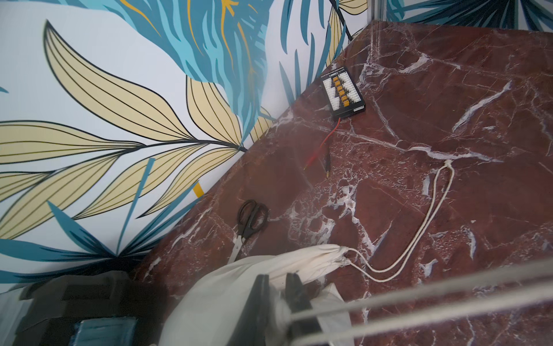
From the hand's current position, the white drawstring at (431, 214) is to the right.
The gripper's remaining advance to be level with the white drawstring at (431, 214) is 167 mm.
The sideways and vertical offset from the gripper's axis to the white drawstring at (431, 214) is 229 mm to the right and 93 mm down.
